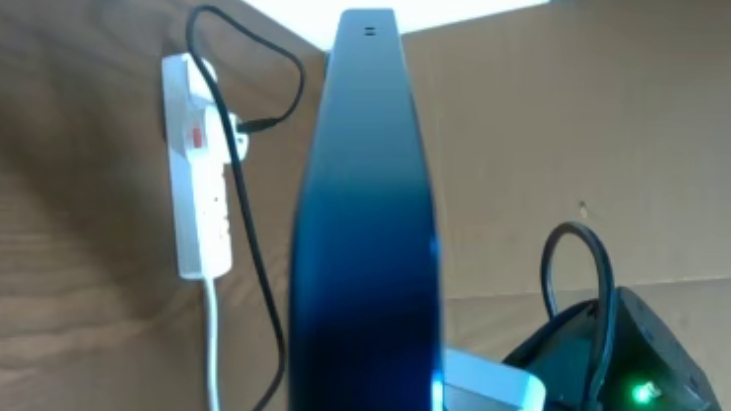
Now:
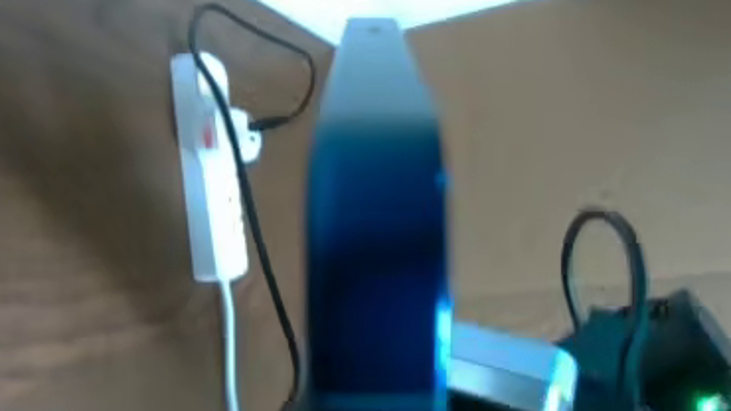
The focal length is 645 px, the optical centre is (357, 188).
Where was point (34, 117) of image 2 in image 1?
[29, 114]
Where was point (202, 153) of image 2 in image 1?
[191, 153]
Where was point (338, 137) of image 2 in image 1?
moved
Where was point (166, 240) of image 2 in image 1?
[154, 237]
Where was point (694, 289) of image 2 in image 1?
[665, 297]
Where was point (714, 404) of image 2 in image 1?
moved
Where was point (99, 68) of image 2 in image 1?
[93, 66]
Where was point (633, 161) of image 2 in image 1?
[610, 171]
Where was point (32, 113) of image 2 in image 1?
[27, 110]
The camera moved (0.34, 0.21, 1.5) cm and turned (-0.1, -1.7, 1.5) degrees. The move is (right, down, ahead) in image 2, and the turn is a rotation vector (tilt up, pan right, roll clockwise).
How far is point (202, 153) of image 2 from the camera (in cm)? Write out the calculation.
In image 1: (191, 153)
Lens distortion: small
Corrected for the turn = (191, 153) rotated by (0.1, 1.7, -1.5) degrees = (210, 156)
Parallax in x = 210 - 202 = 8 px, too small to triangulate
Estimated depth ≈ 55.1 cm
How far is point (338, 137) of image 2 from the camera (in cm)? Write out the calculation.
In image 1: it moved, so can't triangulate
Estimated depth ≈ 5.8 cm
